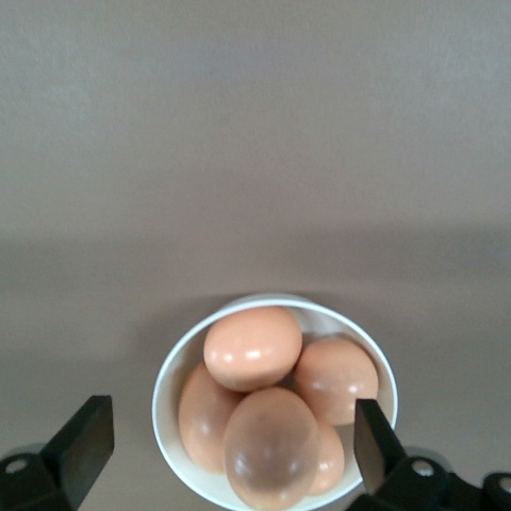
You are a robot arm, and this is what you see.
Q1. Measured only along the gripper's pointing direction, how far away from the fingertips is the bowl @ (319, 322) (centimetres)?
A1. 5.6 centimetres

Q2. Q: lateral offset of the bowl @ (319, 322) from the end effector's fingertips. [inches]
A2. right: 1.6 inches

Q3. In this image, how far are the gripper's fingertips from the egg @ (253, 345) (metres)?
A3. 0.032 metres

